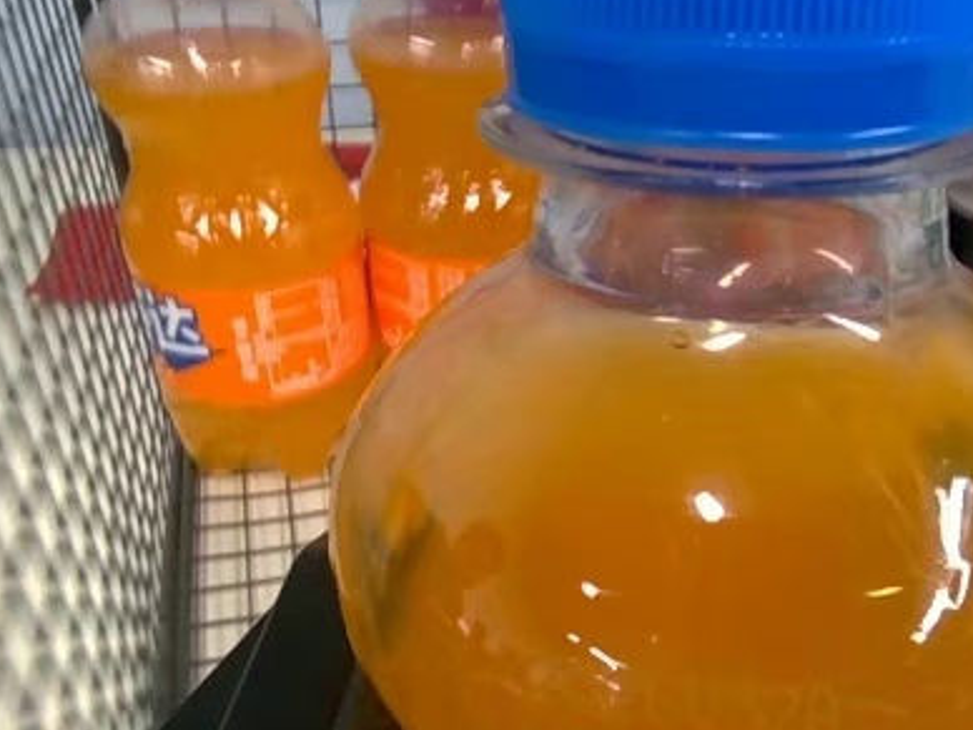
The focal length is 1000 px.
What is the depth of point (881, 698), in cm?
6.0
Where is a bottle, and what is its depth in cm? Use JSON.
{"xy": [204, 58], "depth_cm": 24.0}
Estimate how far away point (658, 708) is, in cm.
6.0
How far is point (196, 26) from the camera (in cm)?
24.0
